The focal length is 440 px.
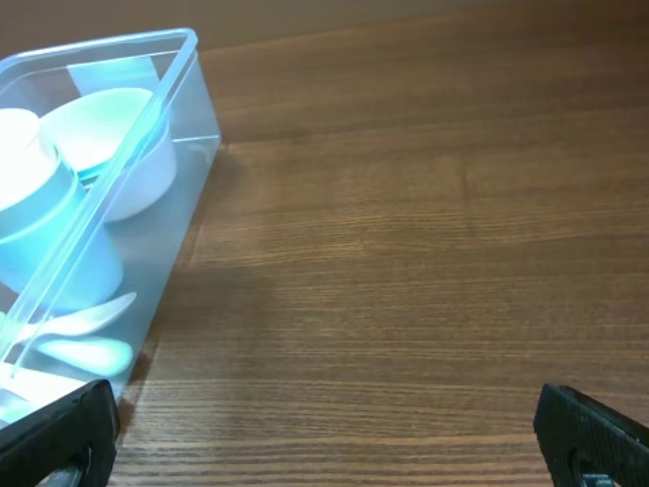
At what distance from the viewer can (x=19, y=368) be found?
0.607 ft

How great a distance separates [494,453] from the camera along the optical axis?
0.662 ft

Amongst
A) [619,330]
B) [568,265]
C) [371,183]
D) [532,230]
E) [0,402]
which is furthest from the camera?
[371,183]

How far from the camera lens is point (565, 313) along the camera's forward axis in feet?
0.80

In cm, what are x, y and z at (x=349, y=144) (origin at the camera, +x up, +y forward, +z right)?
(8.8, 38.8, 2.2)

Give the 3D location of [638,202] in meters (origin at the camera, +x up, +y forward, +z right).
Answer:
(0.028, 0.287, 0.212)

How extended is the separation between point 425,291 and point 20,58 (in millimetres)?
389

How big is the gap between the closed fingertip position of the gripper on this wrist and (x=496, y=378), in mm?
161

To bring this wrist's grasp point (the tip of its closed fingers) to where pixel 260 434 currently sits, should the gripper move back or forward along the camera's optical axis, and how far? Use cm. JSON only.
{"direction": "forward", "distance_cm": 13.3}

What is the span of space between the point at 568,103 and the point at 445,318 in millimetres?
249

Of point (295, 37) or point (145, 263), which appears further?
point (295, 37)

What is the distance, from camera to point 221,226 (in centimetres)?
34.3

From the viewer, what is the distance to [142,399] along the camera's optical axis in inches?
10.01

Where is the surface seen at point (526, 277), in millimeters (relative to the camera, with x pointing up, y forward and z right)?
(-21, 263, 123)

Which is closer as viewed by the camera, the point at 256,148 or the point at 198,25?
the point at 256,148

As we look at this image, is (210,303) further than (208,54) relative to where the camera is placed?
No

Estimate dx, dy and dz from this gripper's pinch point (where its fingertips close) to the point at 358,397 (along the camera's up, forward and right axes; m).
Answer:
(-0.047, 0.137, 0.016)

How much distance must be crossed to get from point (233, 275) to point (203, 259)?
31 millimetres

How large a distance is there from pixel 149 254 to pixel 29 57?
239 mm

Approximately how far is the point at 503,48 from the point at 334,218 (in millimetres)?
294

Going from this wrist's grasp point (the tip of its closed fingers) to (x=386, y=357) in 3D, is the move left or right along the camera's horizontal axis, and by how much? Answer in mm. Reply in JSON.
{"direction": "right", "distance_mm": 32}

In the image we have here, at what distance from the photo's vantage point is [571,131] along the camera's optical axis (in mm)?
347

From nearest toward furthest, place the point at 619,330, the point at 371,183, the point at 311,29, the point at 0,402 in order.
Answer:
1. the point at 0,402
2. the point at 619,330
3. the point at 371,183
4. the point at 311,29

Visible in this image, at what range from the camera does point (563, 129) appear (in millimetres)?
352

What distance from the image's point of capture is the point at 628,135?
33.2 cm

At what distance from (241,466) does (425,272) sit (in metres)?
0.15

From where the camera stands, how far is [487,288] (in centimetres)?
26.2
